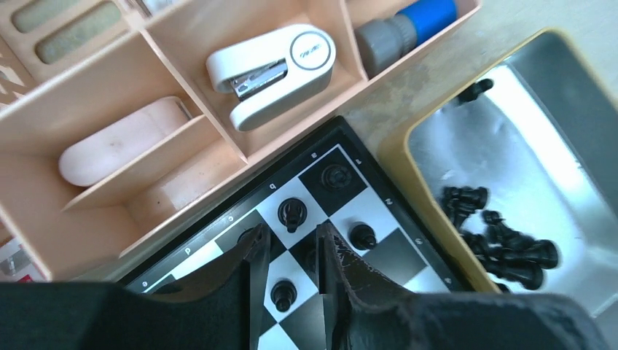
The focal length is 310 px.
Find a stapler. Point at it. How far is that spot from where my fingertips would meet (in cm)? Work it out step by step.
Where the fingertips would meet: at (297, 231), depth ≈ 14.8 cm
Stapler: at (273, 68), depth ≈ 16.0 cm
Forward = object depth − fingertip depth = 16.0 − 14.8 = 1.2 cm
Right of the fingertips ≈ -1.3 cm
Down from the fingertips ≈ -8.1 cm
Distance = √(forward² + right² + down²) = √(1.2² + (-1.3)² + (-8.1)²) = 8.3 cm
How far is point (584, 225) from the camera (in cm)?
21.8
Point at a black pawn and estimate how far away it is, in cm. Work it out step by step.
Position in the image: (284, 289)
Edge pixels: (273, 302), (295, 288)
Size in pixels = √((295 − 273)² + (302 − 288)²) = 26 px
Real size ≈ 1.5 cm
Depth = focal length × real size / size in pixels = 310 × 1.5 / 26 = 17.9 cm
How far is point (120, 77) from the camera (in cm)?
13.4
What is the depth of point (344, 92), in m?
0.17
